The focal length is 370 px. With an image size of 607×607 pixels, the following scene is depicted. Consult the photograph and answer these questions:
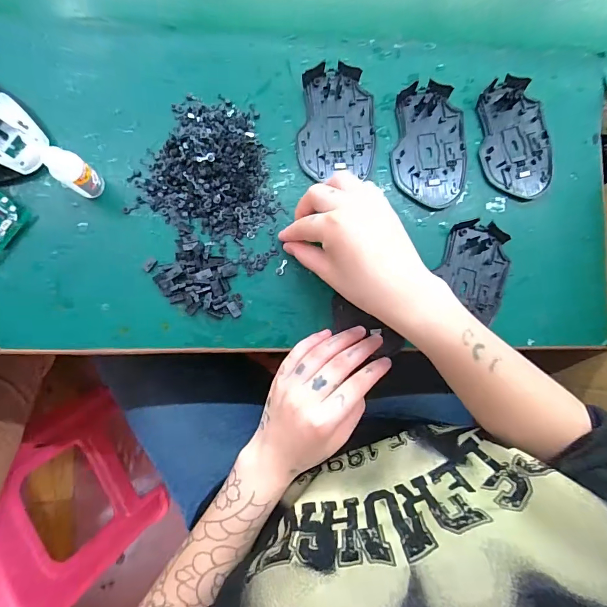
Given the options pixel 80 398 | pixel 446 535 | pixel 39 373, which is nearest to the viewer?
pixel 446 535

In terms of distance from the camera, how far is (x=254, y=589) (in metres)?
0.260

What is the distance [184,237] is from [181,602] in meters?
0.320

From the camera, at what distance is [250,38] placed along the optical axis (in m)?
0.361

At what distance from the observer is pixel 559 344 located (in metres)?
0.368

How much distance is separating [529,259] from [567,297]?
0.173 ft

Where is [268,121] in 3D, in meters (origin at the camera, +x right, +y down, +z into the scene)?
(-0.032, -0.171, 0.351)

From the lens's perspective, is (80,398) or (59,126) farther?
(80,398)

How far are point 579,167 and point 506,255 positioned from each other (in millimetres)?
128

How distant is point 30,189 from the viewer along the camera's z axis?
331 mm

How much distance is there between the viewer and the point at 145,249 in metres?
0.338

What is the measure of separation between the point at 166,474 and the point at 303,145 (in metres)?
0.448

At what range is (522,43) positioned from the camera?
390 millimetres

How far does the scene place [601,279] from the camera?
1.218ft

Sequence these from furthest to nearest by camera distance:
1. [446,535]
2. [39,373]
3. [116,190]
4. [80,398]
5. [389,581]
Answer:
1. [80,398]
2. [39,373]
3. [116,190]
4. [446,535]
5. [389,581]

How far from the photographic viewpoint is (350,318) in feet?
1.132

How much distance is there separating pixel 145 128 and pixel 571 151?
41.8cm

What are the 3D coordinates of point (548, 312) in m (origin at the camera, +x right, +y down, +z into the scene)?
(0.240, 0.009, 0.366)

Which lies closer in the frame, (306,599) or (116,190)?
(306,599)

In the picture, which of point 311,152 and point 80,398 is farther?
point 80,398

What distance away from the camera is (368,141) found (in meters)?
0.358

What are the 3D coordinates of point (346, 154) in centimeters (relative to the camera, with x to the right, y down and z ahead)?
(4.1, -14.0, 35.4)

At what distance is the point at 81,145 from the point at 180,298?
16.6 cm
